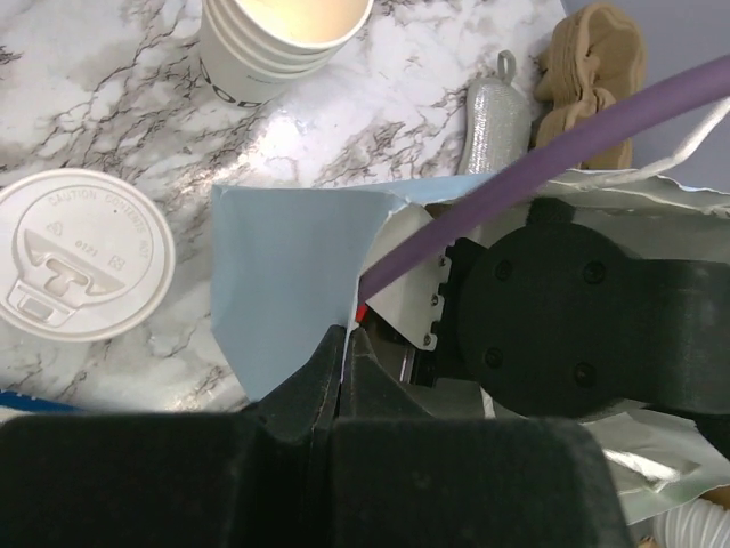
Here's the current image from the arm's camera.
Prompt: In this picture, how far from the camera is point (x=375, y=395)?
Response: 8.7 centimeters

Prompt: How much farther than point (x=334, y=285) is point (x=429, y=31) from the camera?
Response: 30.6 centimeters

Prompt: Judge whether point (x=379, y=45) lies more than 20 centimeters away from the camera.
Response: yep

Prompt: Could you estimate how far point (x=207, y=101) is from the camera?
Response: 35.7 centimeters

Prompt: Give me the range from the camera to point (x=155, y=179).
Response: 34.1 centimeters

Prompt: What is the distance between the camera and point (x=146, y=156)?
Response: 33.8 centimeters

Prompt: Now find how far point (x=379, y=45) is from point (x=334, y=285).
Response: 36.2 centimeters

